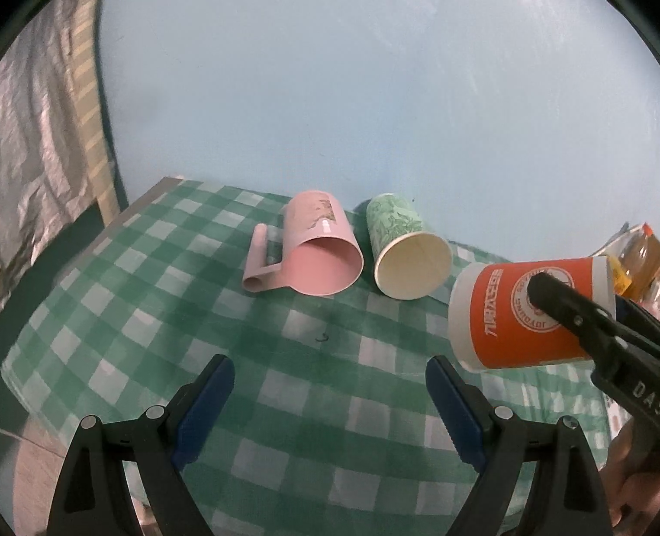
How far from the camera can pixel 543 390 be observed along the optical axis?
0.229 meters

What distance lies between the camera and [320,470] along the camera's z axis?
0.147 meters

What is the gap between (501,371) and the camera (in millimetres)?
243

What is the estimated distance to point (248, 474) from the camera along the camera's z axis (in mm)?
133

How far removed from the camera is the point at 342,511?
0.125 meters

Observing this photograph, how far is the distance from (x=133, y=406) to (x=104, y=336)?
75 mm

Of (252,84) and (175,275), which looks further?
(252,84)

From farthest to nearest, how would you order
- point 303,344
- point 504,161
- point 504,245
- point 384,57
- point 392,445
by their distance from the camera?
point 504,245 > point 504,161 > point 384,57 > point 303,344 > point 392,445

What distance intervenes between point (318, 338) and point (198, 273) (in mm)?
140

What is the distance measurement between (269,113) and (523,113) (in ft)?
1.184

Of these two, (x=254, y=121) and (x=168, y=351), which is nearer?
(x=168, y=351)

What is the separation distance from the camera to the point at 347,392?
0.198 metres

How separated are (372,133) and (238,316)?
11.13 inches

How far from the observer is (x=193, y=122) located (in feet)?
1.064

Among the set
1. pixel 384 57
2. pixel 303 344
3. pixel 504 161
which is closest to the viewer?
pixel 303 344

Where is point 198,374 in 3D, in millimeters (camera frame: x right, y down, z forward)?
(-103, 82, 178)

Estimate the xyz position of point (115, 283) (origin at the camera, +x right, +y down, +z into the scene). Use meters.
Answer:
(-0.224, 0.013, 0.211)

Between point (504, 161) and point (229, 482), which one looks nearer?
point (229, 482)

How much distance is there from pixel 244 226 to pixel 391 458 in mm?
298

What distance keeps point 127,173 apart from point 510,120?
0.656m

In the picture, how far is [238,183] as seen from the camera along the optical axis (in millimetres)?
394

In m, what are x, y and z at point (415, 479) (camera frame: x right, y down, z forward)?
(0.067, 0.162, 0.149)

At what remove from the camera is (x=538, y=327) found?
4.29 inches
